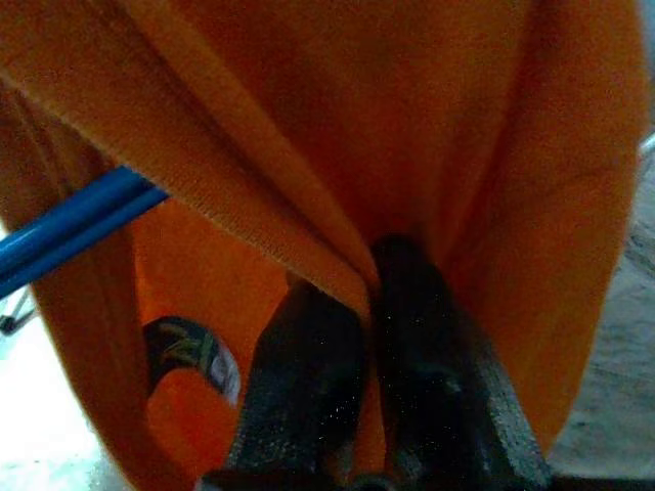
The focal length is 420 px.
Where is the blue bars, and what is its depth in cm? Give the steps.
Position in the image: (72, 230)
Opposite edges: (57, 204), (85, 249)
Apparent size = sqrt((85 - 57)^2 + (249 - 204)^2) = 53 px
Real size ≈ 1.1 cm
Depth = focal length * real size / apparent size = 420 * 1.1 / 53 = 8.7 cm
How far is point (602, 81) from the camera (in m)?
0.070
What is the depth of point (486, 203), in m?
0.087
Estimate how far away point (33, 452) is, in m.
0.748
